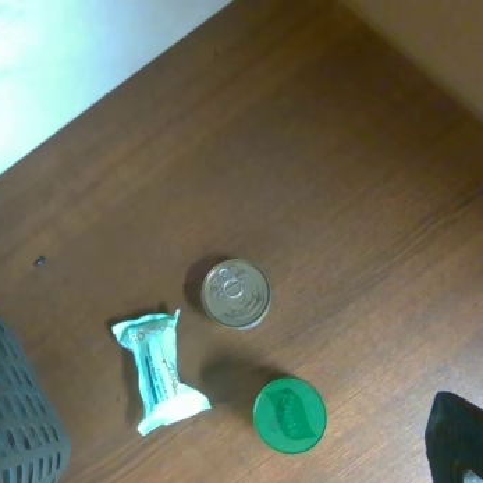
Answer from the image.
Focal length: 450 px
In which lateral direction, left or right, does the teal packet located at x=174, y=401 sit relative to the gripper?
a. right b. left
b.

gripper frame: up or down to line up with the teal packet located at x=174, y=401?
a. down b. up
a.

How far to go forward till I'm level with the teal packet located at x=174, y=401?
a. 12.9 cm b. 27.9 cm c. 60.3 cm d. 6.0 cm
b.

